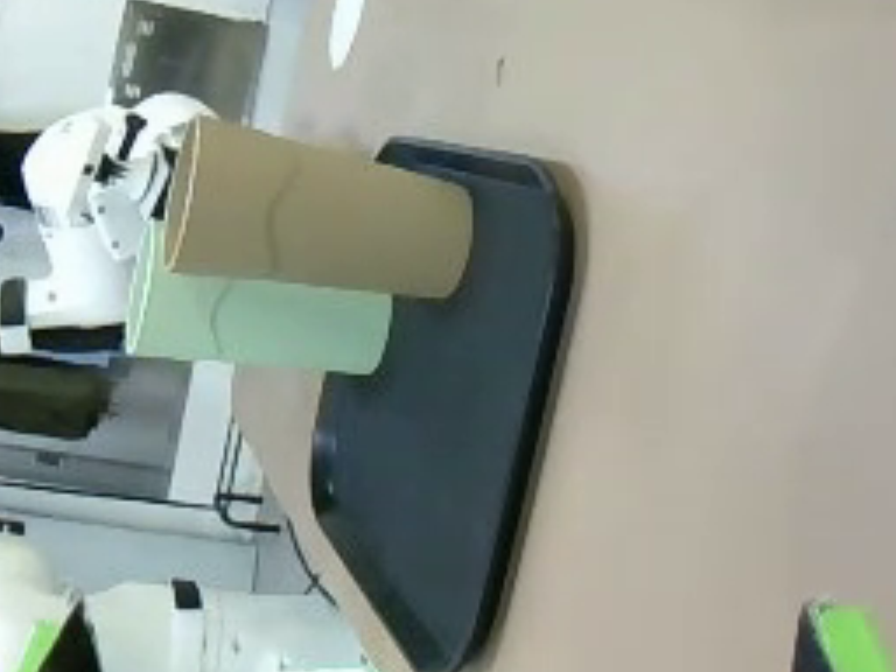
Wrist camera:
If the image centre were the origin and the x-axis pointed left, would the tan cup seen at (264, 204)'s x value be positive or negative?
Positive.
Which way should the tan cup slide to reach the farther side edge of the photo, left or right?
Right.
